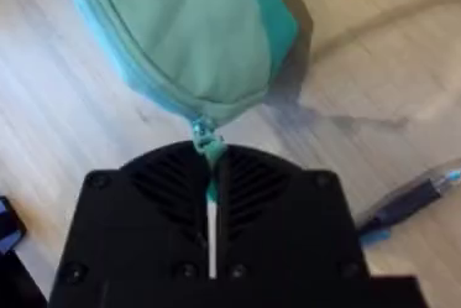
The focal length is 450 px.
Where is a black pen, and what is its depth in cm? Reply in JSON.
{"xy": [414, 196], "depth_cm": 23.7}
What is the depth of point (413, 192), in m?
0.238
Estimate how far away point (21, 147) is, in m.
0.408
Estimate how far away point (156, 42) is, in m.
0.204
